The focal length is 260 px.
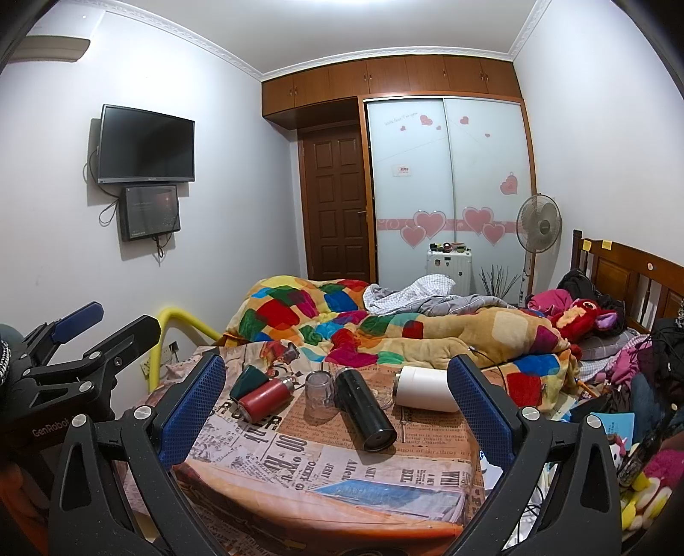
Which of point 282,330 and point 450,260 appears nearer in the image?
point 282,330

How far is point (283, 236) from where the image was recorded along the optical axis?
2.906 m

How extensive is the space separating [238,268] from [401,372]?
75.94 inches

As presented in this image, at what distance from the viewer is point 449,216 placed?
2.085 m

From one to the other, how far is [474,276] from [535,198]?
92.4cm

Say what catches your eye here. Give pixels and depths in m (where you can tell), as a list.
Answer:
- clear glass cup [319,393]
- dark green cup [247,381]: 0.537 m
- white cup [423,388]: 0.448 m
- red flask [265,400]: 0.497 m
- black flask [364,408]: 0.434 m

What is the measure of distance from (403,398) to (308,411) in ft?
0.643

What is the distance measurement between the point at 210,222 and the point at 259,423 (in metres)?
1.667

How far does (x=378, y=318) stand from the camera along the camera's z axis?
1.080 metres

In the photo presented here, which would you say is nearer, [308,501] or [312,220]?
[308,501]

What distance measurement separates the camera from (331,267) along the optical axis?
3.243 metres

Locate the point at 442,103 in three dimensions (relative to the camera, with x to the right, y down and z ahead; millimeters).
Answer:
(971, -1593, 1806)

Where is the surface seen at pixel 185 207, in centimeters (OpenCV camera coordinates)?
(-98.5, -50.5, 151.7)

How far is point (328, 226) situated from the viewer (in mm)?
3114

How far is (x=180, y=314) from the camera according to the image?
56.21 inches

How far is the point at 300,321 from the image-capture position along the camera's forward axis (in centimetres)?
106.1

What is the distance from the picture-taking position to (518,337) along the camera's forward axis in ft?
2.190

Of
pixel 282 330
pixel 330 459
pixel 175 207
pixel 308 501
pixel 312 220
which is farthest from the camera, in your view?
pixel 312 220
